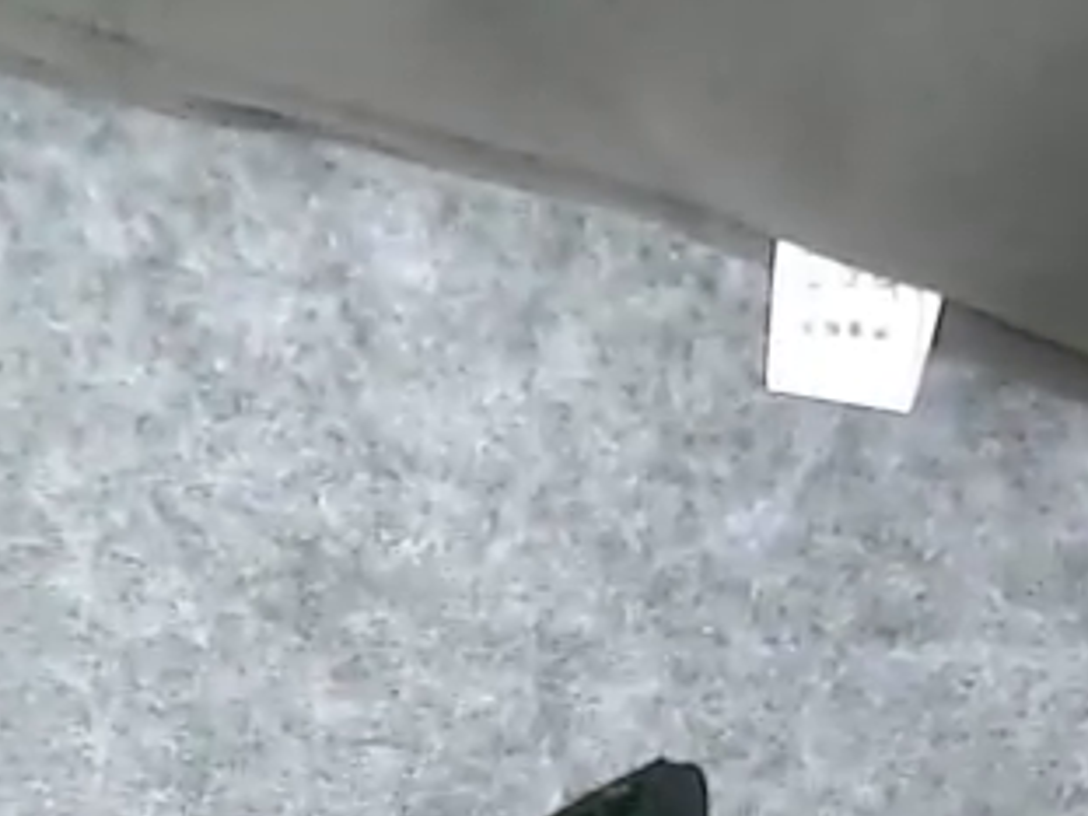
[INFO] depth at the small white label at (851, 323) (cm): 15.2
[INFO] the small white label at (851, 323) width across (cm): 1.6
